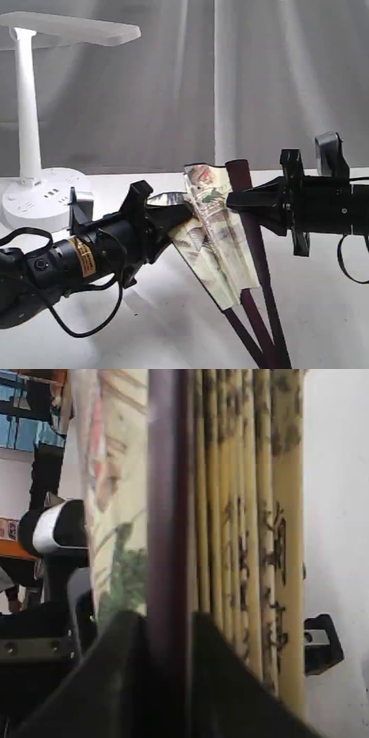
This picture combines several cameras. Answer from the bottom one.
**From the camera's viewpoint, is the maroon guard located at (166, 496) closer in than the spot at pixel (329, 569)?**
yep

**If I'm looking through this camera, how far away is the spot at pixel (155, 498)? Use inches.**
4 inches

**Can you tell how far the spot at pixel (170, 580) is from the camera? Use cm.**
11 centimeters

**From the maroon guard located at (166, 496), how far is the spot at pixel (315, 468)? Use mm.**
268 millimeters

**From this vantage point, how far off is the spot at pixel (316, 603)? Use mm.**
345 millimeters

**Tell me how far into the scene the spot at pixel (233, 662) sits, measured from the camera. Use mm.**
94 millimeters

